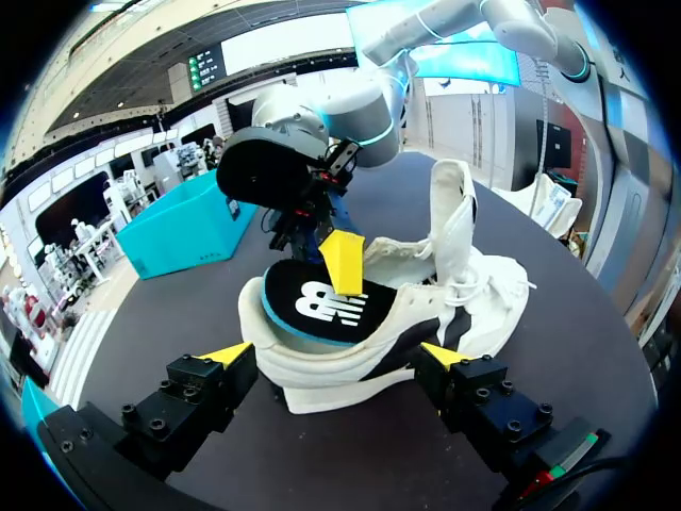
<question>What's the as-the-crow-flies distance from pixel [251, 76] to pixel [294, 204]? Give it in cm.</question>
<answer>758.7 centimeters</answer>
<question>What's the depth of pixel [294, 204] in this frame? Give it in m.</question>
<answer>0.195 meters</answer>
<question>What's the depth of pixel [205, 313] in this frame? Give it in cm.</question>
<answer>29.5 centimeters</answer>
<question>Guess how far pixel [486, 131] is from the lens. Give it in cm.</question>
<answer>250.0 centimeters</answer>
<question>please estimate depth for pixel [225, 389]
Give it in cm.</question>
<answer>6.6 centimeters</answer>
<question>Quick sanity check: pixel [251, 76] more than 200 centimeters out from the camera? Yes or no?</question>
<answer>yes</answer>
